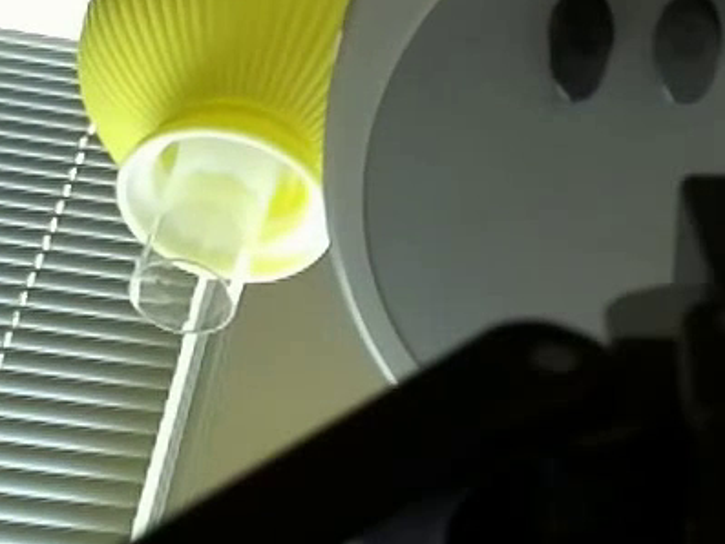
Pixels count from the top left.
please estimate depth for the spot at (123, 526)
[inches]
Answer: I'd say 36.9 inches.
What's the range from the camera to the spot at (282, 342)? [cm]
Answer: 102.9 centimeters.
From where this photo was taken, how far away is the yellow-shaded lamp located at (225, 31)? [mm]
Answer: Around 665 millimeters.
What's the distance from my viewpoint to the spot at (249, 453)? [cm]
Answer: I'd estimate 96.7 centimeters.
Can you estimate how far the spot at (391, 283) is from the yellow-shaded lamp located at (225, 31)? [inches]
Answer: That's roughly 17.2 inches.
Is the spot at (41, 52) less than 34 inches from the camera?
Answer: nope
